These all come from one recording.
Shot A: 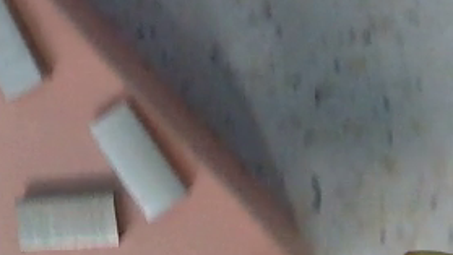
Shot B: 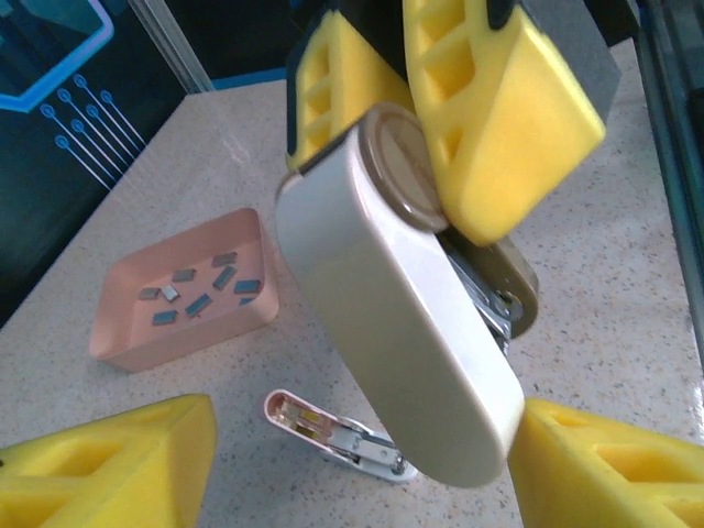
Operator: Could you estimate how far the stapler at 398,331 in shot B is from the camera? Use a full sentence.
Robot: Measured from the camera, the stapler at 398,331 in shot B is 7.2 centimeters away.
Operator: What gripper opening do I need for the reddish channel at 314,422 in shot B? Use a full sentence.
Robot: To fit around the reddish channel at 314,422 in shot B, the fingers should spread 1.8 centimeters.
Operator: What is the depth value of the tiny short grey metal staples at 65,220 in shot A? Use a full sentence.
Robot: Relative to the camera, the tiny short grey metal staples at 65,220 in shot A sits at a depth of 16.0 centimeters.
